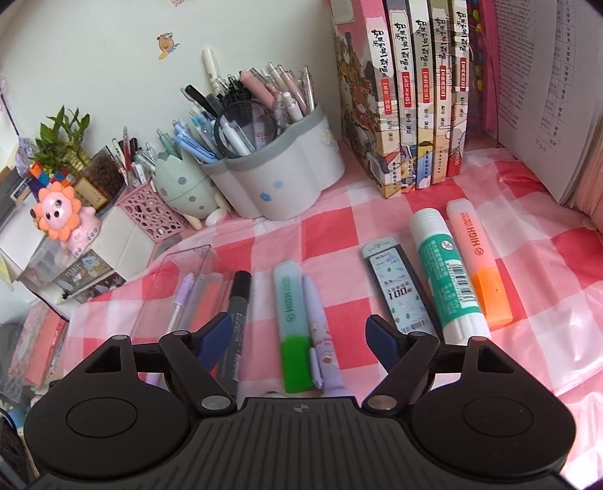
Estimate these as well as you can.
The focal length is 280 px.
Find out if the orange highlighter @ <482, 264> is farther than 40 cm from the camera no
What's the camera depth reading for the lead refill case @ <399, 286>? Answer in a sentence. The lead refill case @ <399, 286> sits 19.8 cm from the camera.
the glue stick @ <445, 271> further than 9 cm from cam yes
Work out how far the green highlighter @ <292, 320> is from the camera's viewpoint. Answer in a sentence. Measured from the camera, the green highlighter @ <292, 320> is 21.0 cm away.
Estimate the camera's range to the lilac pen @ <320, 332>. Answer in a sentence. The lilac pen @ <320, 332> appears at a camera distance of 19.3 cm.
